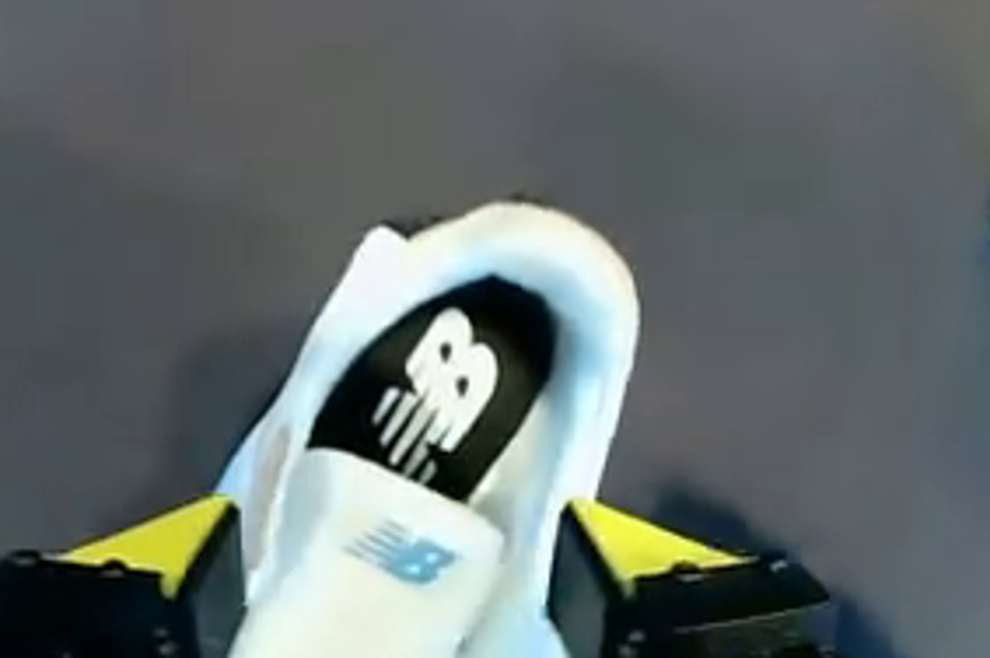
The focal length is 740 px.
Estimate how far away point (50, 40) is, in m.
0.28
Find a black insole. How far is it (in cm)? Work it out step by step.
Pixel: (435, 397)
Opposite edges: (377, 340), (516, 427)
Size in pixels = √((516 − 377)² + (427 − 340)²) = 164 px
Physical size ≈ 4.5 cm
Distance from the camera = focal length × physical size / size in pixels = 740 × 4.5 / 164 = 20.3 cm
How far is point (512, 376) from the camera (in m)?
0.19
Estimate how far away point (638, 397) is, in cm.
28.4
